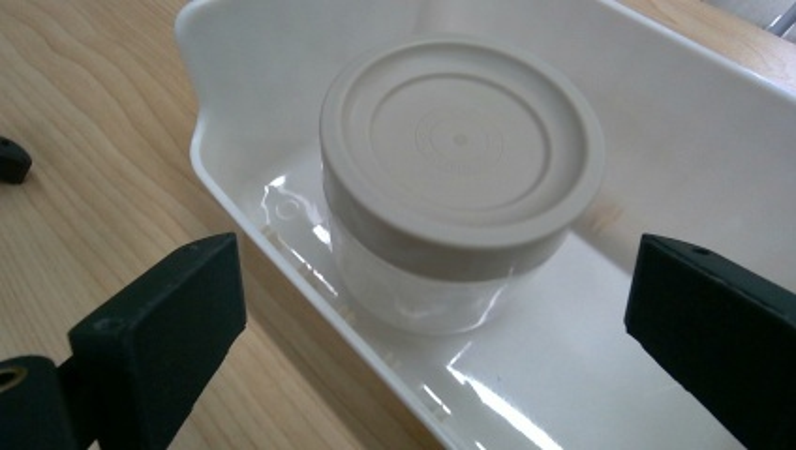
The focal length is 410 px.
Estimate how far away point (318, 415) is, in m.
0.15
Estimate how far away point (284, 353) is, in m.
0.17
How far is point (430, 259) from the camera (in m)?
0.11
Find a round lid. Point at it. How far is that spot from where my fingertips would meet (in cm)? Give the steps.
Where the fingertips would meet: at (429, 248), depth ≈ 11.2 cm
Round lid: at (462, 137), depth ≈ 12.2 cm
Forward = object depth - fingertip depth = 12.2 - 11.2 = 1.0 cm
Right of the fingertips ≈ 1.1 cm
Down from the fingertips ≈ -3.3 cm
Distance = sqrt(forward^2 + right^2 + down^2) = sqrt(1.0^2 + 1.1^2 + (-3.3)^2) = 3.6 cm
